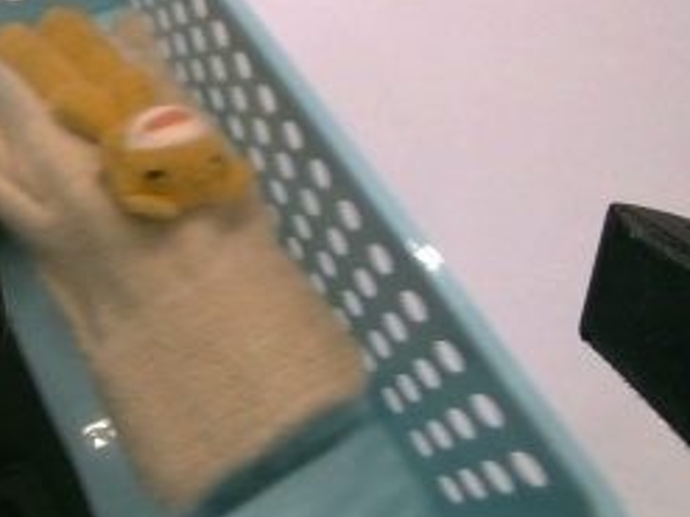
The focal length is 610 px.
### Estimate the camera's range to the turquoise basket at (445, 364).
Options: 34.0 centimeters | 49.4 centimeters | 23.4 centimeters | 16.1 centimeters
16.1 centimeters

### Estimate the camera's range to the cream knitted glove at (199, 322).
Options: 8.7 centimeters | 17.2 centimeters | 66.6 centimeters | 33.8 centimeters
17.2 centimeters

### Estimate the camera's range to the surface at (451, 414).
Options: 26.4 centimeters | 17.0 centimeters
17.0 centimeters

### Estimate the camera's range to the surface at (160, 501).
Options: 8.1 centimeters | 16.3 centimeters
16.3 centimeters

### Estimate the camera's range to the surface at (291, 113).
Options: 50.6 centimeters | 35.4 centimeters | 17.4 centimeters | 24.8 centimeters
17.4 centimeters

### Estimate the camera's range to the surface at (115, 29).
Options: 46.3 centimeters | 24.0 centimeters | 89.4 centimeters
24.0 centimeters

